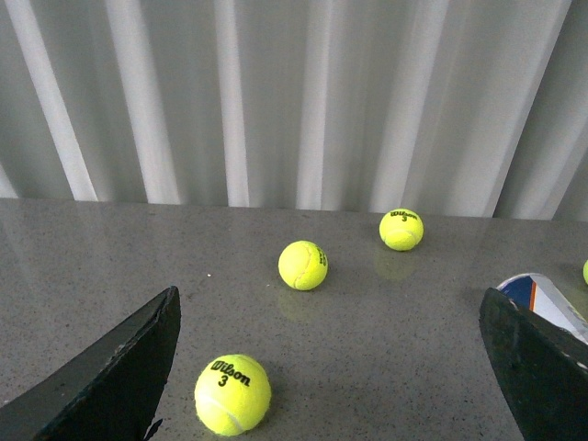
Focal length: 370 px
Is the yellow ball at (233, 390) left or right of the gripper, and by how much, in meters? Leave out the unit. Use signs: + is right.
Answer:
-0.059
tcp to the yellow ball at (233, 390) along the approach axis, how far
Measure in meters. Leave out the unit.
Answer:
0.121
